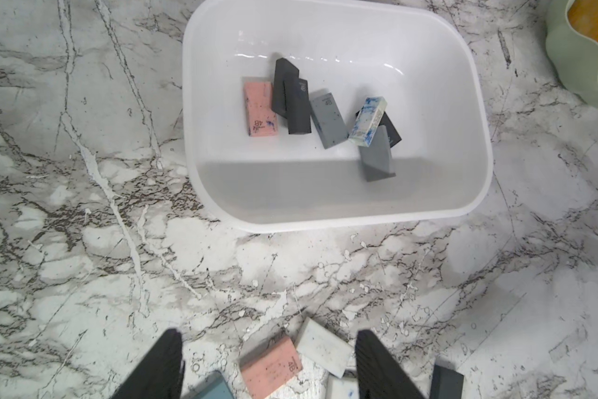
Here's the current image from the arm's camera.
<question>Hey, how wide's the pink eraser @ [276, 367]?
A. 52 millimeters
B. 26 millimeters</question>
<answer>B</answer>
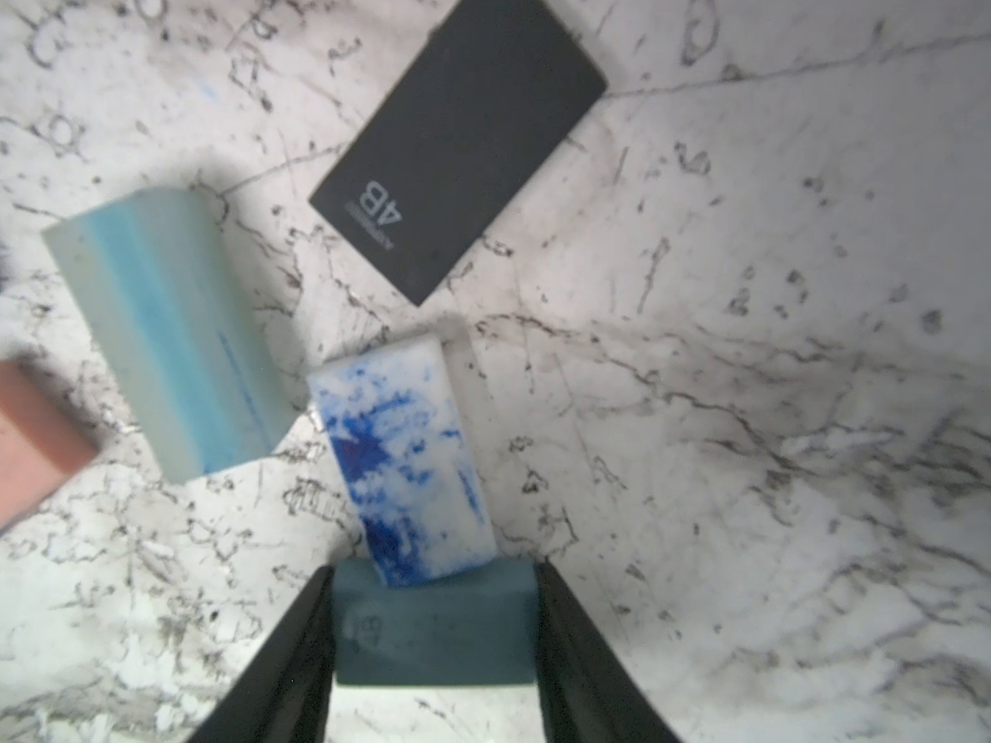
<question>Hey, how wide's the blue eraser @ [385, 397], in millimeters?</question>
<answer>24 millimeters</answer>
